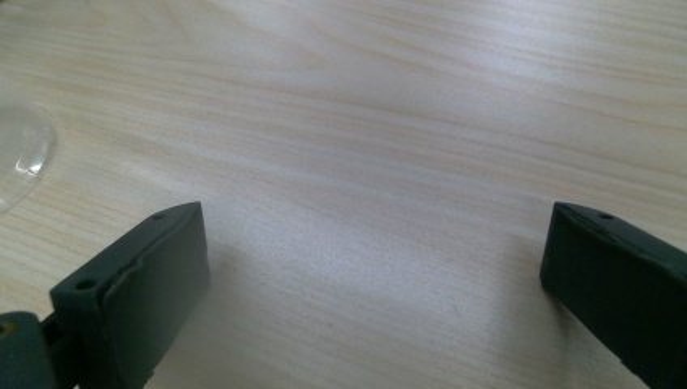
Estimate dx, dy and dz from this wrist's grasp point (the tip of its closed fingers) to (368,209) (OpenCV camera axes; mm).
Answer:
(0, -1, 4)

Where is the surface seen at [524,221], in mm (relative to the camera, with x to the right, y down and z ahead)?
(59, 9, 113)

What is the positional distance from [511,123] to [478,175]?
0.03m

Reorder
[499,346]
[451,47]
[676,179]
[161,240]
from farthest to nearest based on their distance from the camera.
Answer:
[451,47]
[676,179]
[499,346]
[161,240]

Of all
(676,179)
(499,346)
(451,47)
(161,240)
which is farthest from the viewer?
(451,47)

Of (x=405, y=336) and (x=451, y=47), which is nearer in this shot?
(x=405, y=336)

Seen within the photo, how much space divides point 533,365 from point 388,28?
13.6 centimetres

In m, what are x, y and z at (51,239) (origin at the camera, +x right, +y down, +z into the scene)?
(-0.095, 0.015, 0.114)

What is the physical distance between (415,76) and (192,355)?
0.12 m

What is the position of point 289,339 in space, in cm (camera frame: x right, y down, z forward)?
(-1.5, 4.1, 9.9)

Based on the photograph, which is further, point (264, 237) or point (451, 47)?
point (451, 47)

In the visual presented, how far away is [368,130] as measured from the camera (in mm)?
130

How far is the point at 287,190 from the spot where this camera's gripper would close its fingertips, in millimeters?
29

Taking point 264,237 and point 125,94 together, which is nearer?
point 264,237

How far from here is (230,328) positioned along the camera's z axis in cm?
10.0

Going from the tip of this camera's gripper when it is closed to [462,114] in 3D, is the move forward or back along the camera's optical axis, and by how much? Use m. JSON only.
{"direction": "forward", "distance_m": 0.020}

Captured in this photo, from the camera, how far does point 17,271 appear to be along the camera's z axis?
10.9 centimetres

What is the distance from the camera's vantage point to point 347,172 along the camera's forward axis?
0.401 feet

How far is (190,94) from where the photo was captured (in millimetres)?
138

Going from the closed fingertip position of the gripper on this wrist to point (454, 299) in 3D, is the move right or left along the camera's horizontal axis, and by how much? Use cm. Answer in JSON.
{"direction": "right", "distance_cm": 2.4}

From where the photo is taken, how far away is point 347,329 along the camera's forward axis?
0.10 meters

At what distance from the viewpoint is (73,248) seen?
11.2 cm

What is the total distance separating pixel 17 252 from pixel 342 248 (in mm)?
104

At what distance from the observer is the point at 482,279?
10.5 centimetres

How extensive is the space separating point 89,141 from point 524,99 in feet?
0.54

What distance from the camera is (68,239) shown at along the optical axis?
11.4cm

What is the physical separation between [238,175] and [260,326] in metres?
0.05
